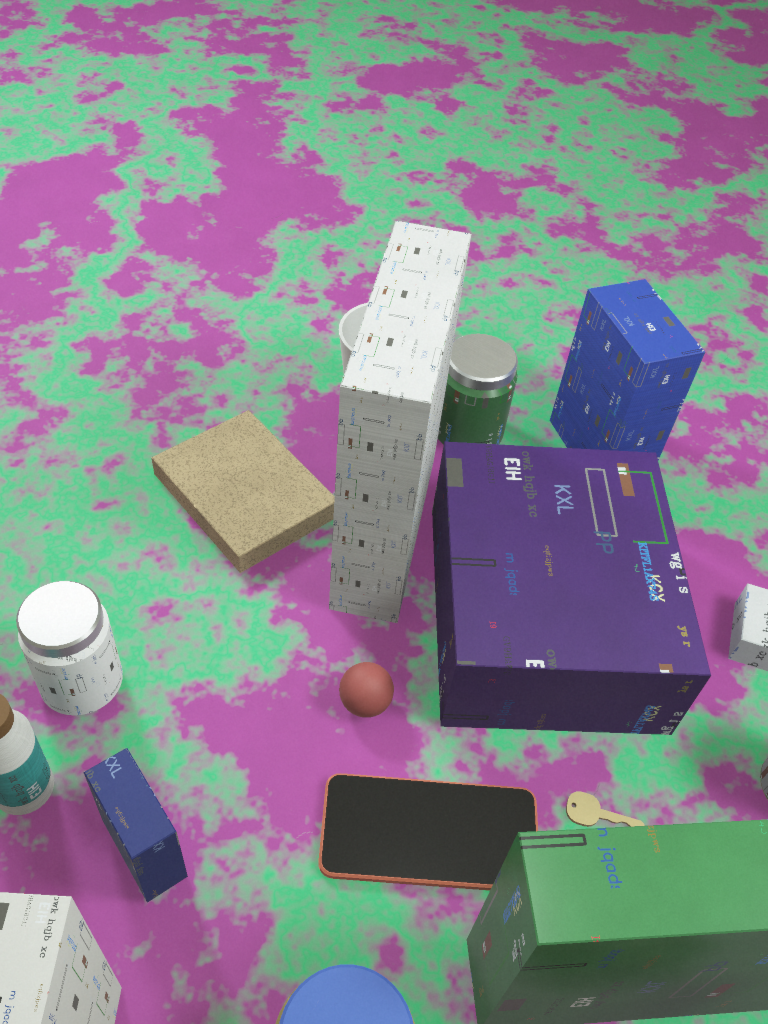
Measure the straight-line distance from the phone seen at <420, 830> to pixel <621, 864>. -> 22.3cm
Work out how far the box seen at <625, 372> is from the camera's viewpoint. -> 82.2cm
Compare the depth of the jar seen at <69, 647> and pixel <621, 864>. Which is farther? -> The jar seen at <69, 647>
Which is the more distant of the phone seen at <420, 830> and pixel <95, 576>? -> Pixel <95, 576>
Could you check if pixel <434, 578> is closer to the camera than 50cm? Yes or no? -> No
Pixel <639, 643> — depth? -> 69.9cm
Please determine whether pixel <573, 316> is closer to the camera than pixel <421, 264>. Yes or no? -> No
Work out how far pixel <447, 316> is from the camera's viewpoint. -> 66.6cm
